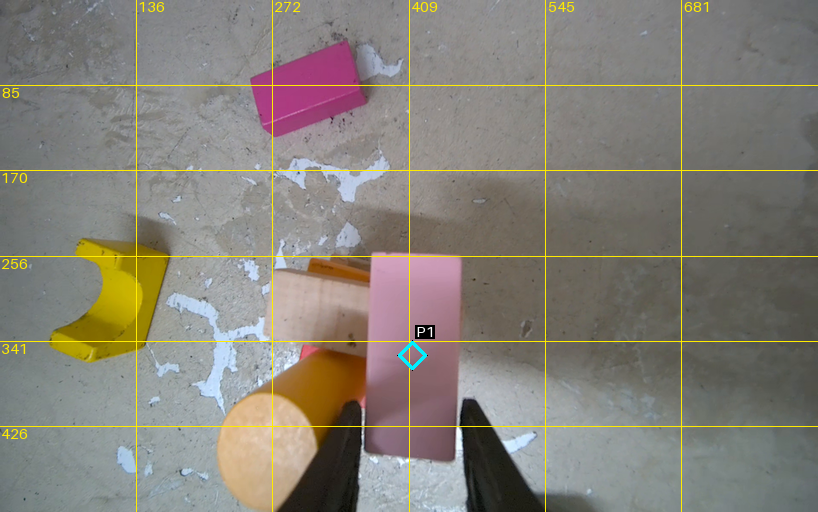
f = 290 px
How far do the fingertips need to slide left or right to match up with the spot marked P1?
It's 0.2 cm to the right.
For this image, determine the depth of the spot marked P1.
Looks like 8.8 cm.
